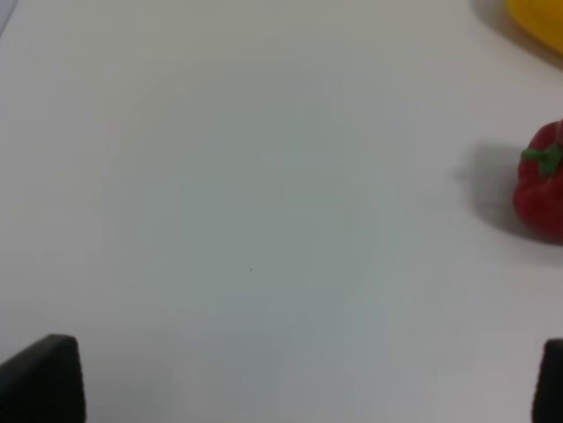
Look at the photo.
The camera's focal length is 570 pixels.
### Estimate depth: the red pepper at (x=554, y=182). Reply in plain English.
The photo places the red pepper at (x=554, y=182) at a depth of 0.353m.

### How far left or right of the fingertips is the red pepper at (x=554, y=182)? Reply in plain English.
Lining my fingers up with the red pepper at (x=554, y=182) takes a sideways move of 0.159m right.

